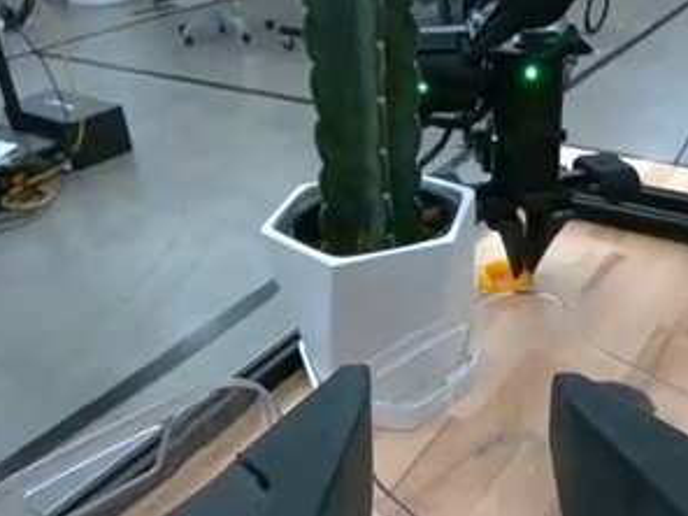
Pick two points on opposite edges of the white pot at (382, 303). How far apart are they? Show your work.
Real span ≈ 12.3 cm
Opposite edges: (291, 303), (475, 303)
Span in pixels = 475 - 291 = 184 px
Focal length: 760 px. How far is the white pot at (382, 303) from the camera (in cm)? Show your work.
Depth = focal length * real span / span in pixels = 760 * 12.3 / 184 = 50.8 cm
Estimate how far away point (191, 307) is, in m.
2.30
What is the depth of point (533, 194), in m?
0.60
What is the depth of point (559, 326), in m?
0.61
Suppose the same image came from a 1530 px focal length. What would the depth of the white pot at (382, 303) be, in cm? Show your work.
Depth = focal length * real span / span in pixels = 1530 * 12.3 / 184 = 102.3 cm
